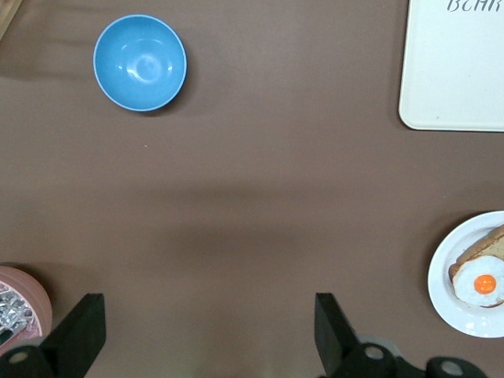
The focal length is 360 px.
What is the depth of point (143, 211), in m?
0.598
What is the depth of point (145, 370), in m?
0.647
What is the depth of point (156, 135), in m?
0.577
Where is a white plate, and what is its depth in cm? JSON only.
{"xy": [503, 320], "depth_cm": 58.8}
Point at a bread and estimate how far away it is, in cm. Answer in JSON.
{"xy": [503, 244], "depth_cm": 55.9}
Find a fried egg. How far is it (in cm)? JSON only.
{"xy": [483, 280], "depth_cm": 57.2}
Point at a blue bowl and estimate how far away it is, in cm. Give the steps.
Location: (140, 55)
Opposite edges: (139, 15), (139, 110)
Size in pixels = 110 - 15 = 95 px
Actual size ~ 13.5 cm
Depth = focal length * actual size / size in pixels = 360 * 13.5 / 95 = 51.2 cm
